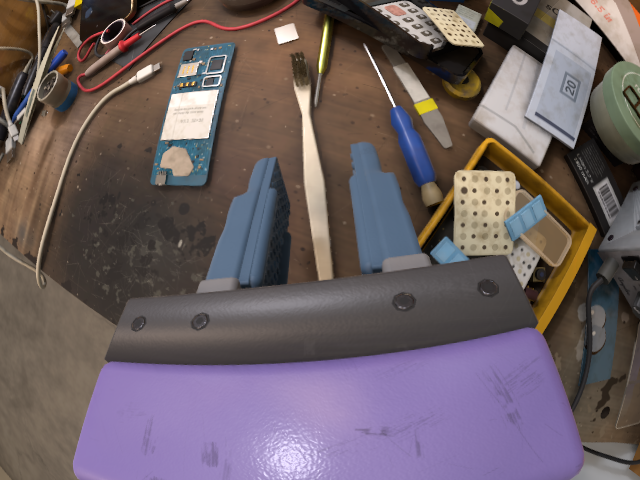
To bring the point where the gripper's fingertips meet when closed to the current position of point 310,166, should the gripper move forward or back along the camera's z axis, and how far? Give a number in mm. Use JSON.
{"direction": "forward", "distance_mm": 36}

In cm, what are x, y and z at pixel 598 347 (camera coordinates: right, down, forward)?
(18.9, 7.3, 15.7)

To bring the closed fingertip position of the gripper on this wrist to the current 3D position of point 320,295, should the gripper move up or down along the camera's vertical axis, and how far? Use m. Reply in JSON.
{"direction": "down", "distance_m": 0.041}

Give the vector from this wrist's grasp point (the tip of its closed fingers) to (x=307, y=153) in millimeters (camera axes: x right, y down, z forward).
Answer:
(-7, -21, 37)

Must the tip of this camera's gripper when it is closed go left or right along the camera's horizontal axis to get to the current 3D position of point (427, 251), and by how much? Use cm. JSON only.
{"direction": "right", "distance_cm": 5.9}

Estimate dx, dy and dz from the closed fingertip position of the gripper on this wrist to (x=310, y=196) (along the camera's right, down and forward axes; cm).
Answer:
(-0.5, 0.5, 3.4)

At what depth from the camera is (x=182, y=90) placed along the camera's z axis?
0.20 meters

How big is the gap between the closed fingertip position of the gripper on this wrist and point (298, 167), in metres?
0.05

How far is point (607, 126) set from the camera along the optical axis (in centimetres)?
13.8

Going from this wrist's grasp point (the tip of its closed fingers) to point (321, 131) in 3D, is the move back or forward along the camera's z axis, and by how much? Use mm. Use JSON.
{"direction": "forward", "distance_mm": 43}

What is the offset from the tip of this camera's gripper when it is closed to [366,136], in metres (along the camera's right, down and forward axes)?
(0.029, -0.033, 0.039)

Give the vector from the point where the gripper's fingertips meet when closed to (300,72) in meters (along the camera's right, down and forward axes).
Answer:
(-0.012, -0.077, 0.039)

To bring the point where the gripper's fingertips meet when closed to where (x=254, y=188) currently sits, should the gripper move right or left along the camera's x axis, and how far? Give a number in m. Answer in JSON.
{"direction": "left", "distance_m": 0.025}

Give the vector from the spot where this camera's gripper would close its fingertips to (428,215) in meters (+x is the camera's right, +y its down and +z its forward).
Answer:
(0.063, 0.016, 0.030)

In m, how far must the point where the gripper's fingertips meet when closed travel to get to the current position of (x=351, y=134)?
0.06

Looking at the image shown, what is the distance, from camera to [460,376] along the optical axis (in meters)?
0.05

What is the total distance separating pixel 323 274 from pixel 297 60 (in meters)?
0.13

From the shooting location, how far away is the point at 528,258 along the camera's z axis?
161 mm
